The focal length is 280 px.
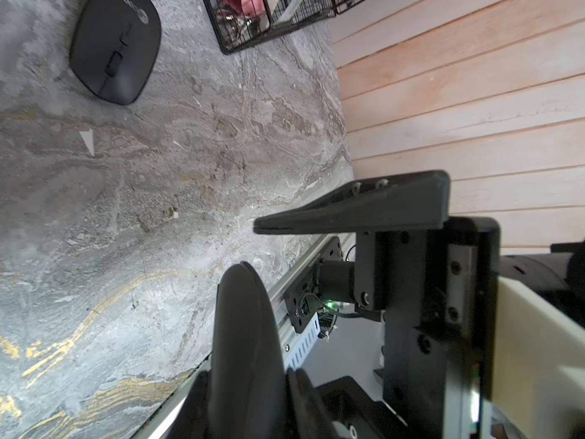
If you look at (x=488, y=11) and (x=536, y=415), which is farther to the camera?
(x=488, y=11)

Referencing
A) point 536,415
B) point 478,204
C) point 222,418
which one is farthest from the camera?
point 478,204

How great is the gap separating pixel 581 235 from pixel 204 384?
2.436 feet

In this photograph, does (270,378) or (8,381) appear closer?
(270,378)

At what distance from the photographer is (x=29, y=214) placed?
0.534ft

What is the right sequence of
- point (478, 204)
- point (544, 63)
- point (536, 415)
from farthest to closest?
point (478, 204) → point (544, 63) → point (536, 415)

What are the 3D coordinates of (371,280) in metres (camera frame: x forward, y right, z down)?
(0.169, 0.043, 0.032)

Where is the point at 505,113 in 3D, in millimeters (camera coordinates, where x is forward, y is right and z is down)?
(568, 372, -177)

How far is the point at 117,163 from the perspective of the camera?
0.701 feet

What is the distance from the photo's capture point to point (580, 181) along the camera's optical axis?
56.5cm

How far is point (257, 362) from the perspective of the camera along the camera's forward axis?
7.4 centimetres

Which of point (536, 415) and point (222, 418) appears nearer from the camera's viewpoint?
point (222, 418)

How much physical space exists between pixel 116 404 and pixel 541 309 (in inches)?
10.60

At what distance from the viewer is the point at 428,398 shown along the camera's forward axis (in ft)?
0.449

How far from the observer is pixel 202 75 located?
295 millimetres

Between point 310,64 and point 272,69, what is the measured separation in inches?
5.24

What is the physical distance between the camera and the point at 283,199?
42.4 cm

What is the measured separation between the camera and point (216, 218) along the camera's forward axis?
30.8 centimetres

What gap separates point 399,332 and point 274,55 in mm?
393

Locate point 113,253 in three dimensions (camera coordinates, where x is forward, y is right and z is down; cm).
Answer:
(20.9, -14.5, 2.6)

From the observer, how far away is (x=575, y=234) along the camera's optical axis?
23.45 inches

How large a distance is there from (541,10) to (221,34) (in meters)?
0.511

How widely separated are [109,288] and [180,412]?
0.179 meters
